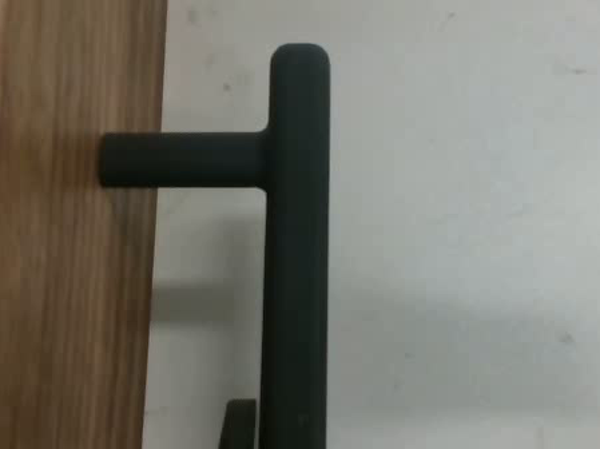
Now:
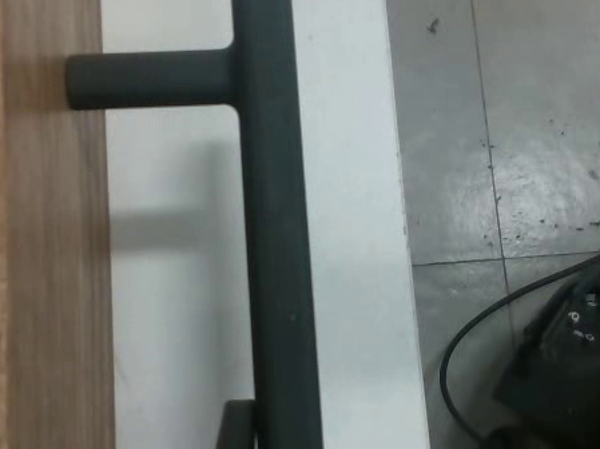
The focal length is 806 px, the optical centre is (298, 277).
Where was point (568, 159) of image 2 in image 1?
out of view
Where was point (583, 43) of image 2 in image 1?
out of view
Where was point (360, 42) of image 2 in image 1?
out of view
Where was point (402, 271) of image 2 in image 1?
out of view
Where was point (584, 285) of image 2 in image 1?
out of view
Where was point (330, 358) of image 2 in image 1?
out of view
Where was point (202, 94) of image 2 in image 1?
moved
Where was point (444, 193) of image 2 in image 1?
out of view
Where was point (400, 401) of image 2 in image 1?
out of view
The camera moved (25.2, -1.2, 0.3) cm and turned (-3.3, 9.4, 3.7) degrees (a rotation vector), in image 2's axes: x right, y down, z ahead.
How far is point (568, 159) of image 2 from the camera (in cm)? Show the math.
Match in image 1: out of view, so can't triangulate
Depth ≈ 89.1 cm
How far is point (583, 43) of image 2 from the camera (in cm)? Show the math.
Match in image 1: out of view, so can't triangulate
Depth ≈ 91.5 cm
